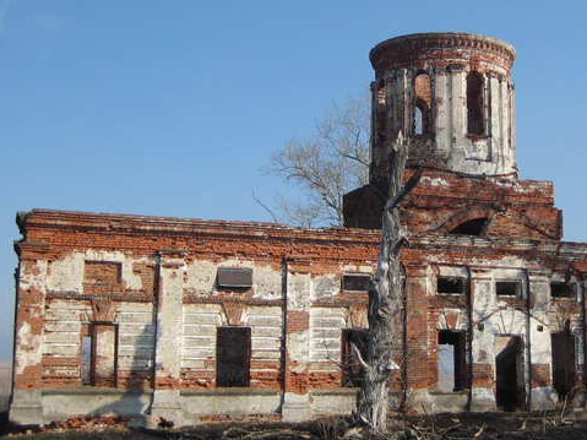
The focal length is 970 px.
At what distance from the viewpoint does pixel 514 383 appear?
2357cm

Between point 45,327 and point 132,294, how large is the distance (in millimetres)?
1833

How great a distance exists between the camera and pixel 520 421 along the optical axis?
19629 mm

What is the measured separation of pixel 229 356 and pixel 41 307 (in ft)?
25.2

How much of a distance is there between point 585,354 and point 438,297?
160 inches

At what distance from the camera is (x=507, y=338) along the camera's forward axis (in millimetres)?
23845

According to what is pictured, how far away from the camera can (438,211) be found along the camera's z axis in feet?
75.4

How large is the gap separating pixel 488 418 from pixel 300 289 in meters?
4.82

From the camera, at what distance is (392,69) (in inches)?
956

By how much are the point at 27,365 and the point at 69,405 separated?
113 cm

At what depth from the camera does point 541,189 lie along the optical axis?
23.9m

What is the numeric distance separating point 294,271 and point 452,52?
23.2 feet

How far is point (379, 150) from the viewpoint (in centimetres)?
2448

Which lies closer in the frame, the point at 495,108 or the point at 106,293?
the point at 106,293

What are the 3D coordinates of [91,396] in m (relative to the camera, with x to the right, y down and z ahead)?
(-4.02, 3.51, 19.62)

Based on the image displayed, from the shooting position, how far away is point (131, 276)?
799 inches

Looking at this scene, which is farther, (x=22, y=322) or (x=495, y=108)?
(x=495, y=108)

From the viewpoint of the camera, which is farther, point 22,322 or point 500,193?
point 500,193

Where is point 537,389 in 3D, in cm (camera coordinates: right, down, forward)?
(572, 397, 2270)

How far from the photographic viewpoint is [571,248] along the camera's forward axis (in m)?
23.4

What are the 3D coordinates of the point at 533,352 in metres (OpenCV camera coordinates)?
(5.69, 3.13, 22.88)
